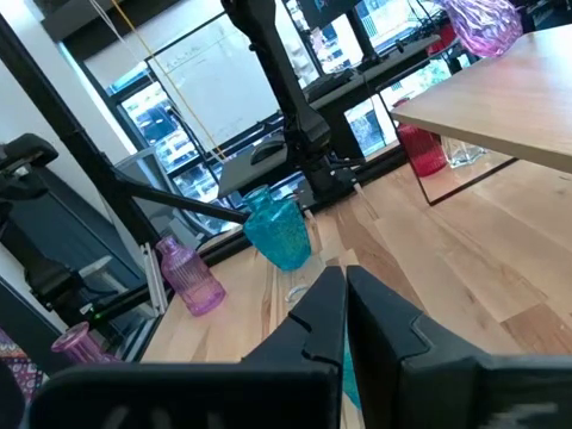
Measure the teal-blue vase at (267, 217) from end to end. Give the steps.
Physical span: about 13.3 cm
Endpoints: (246, 196), (308, 258)
Span in pixels = sqrt((308 - 246)^2 + (258 - 196)^2) = 88 px
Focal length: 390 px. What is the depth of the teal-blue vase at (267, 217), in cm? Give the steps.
Depth = focal length * physical span / span in pixels = 390 * 13.3 / 88 = 58.9 cm
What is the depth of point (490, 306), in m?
0.33
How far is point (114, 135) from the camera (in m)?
3.27
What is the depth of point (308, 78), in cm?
320.6
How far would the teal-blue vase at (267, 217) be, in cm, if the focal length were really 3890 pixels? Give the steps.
Depth = focal length * physical span / span in pixels = 3890 * 13.3 / 88 = 587.9 cm
